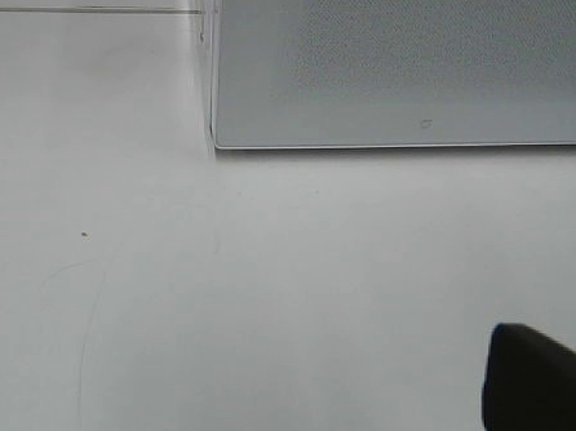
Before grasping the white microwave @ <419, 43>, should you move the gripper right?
yes

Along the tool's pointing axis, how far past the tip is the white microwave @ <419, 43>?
392 mm

